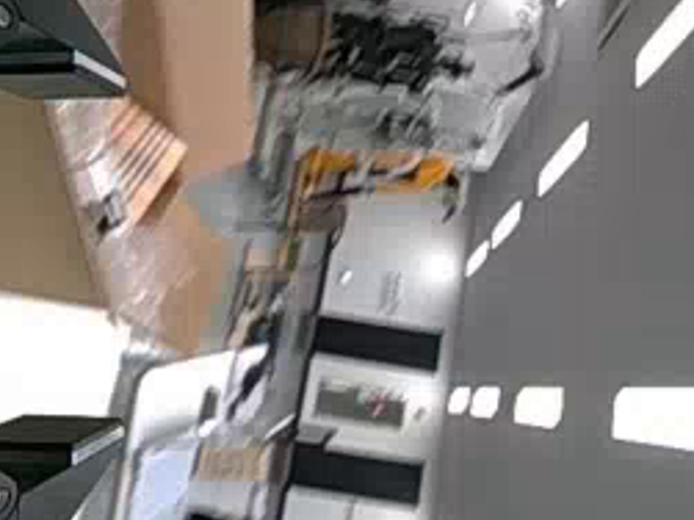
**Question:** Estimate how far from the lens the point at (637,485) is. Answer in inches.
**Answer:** 128.4 inches.

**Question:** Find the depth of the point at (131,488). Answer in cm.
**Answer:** 110.3 centimeters.

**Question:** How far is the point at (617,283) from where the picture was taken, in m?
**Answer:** 4.029 meters.

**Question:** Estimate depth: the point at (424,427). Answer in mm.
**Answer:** 8560 millimeters.

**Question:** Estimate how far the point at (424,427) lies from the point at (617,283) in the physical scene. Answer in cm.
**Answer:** 511.4 centimeters.

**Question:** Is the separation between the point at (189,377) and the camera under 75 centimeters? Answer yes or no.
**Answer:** No.

